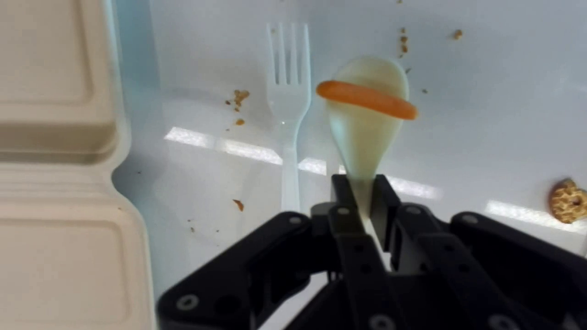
**Question:** Estimate the camera's range to the white fork at column 289, row 98. Use metres. Answer in a sentence.
**Answer:** Seen from the camera, the white fork at column 289, row 98 lies at a depth of 0.204 meters.

**Question:** Estimate the camera's range to the point at column 380, row 189. Use metres. Answer in a sentence.
**Answer:** Seen from the camera, the point at column 380, row 189 lies at a depth of 0.150 meters.

**Question:** Estimate the camera's range to the pale white spoon at column 362, row 141. Use metres. Answer in a sentence.
**Answer:** Seen from the camera, the pale white spoon at column 362, row 141 lies at a depth of 0.164 meters.

**Question:** Estimate the camera's range to the point at column 357, row 287. Use metres. Answer in a sentence.
**Answer:** Seen from the camera, the point at column 357, row 287 lies at a depth of 0.080 meters.

**Question:** Estimate the camera's range to the point at column 552, row 228. Use metres. Answer in a sentence.
**Answer:** Seen from the camera, the point at column 552, row 228 lies at a depth of 0.236 meters.

**Question:** Estimate the camera's range to the point at column 106, row 264. Use metres. Answer in a sentence.
**Answer:** Seen from the camera, the point at column 106, row 264 lies at a depth of 0.246 meters.

